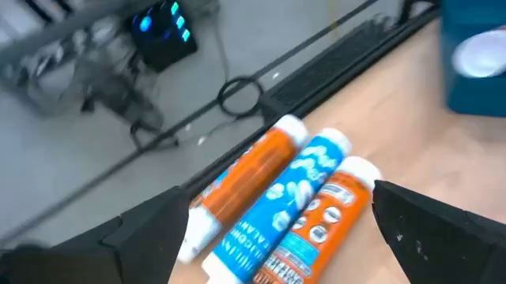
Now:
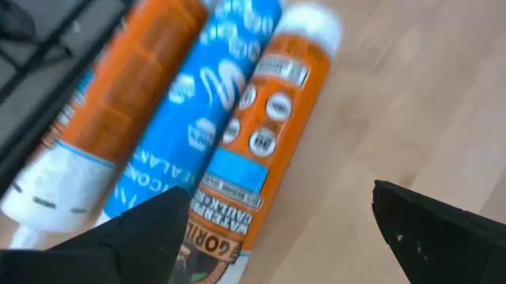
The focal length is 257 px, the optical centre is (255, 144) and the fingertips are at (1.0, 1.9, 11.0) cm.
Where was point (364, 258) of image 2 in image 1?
out of view
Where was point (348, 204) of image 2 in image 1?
out of view
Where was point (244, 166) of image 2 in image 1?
[304, 246]
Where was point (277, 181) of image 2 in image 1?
[325, 263]
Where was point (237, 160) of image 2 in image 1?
[300, 241]
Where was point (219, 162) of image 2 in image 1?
[289, 240]
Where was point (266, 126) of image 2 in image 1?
[322, 225]
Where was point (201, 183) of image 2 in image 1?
[275, 250]
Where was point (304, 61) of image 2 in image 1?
[352, 191]
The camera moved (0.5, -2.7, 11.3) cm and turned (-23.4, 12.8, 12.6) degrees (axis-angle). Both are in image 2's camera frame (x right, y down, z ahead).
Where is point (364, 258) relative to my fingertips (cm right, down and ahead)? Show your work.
Match in image 1: out of view, so can't triangulate
Depth ~ 17.7 cm
Right of the camera = (x - centre x) * depth / focal length = (364 - 255) * 17.7 / 257 = 7.5 cm
Down from the camera = (y - centre y) * depth / focal length = (258 - 144) * 17.7 / 257 = 7.9 cm
Offset = (right, down, depth) - fingertips = (7.5, 7.9, 17.7) - (1.0, 1.9, 11.0) = (6.5, 6.0, 6.7) cm
Between the fingers? no
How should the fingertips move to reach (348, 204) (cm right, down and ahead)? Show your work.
Match in image 1: out of view, so can't triangulate
Depth ~ 18.6 cm
Right of the camera = (x - centre x) * depth / focal length = (348 - 255) * 18.6 / 257 = 6.7 cm
Down from the camera = (y - centre y) * depth / focal length = (204 - 144) * 18.6 / 257 = 4.3 cm
Offset = (right, down, depth) - fingertips = (6.7, 4.3, 18.6) - (1.0, 1.9, 11.0) = (5.7, 2.4, 7.6) cm
Between the fingers? no
